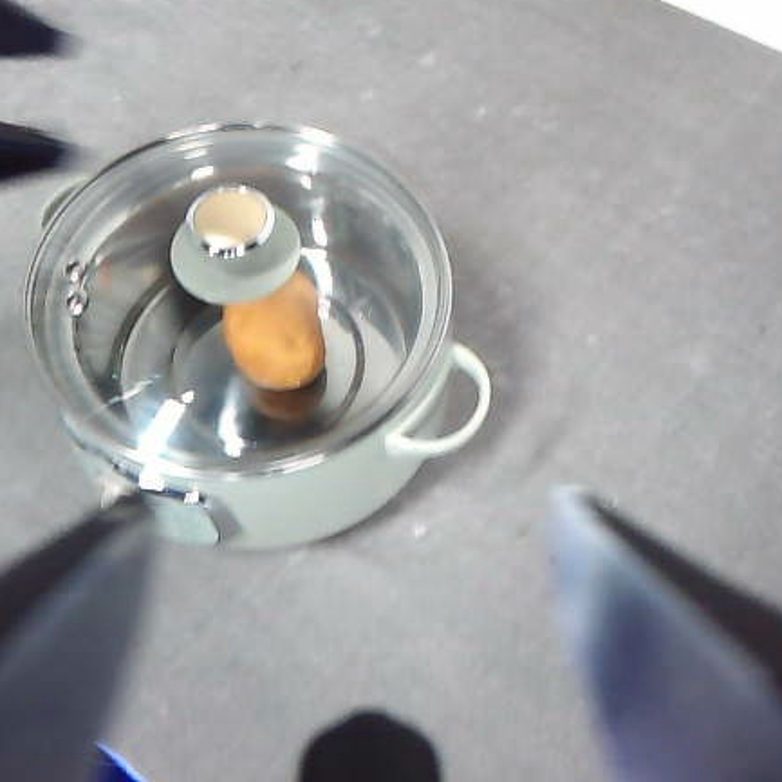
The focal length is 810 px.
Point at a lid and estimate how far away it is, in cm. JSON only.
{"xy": [152, 392], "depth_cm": 54.6}
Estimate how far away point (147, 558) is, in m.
0.121
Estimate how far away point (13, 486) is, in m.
0.555
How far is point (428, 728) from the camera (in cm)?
47.3
